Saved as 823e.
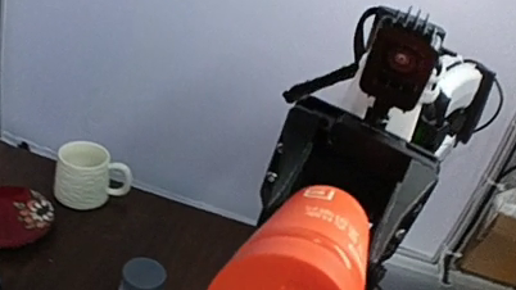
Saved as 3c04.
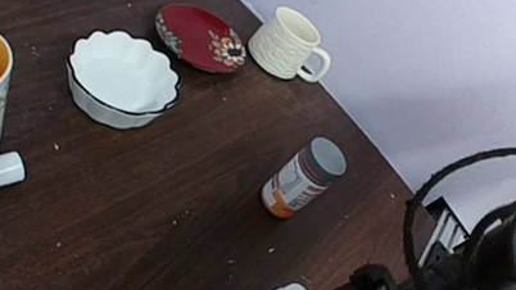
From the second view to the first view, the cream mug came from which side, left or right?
Right
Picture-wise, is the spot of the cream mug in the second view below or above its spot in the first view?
Above
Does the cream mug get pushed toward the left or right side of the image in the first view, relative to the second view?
Left
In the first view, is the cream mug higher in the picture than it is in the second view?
No
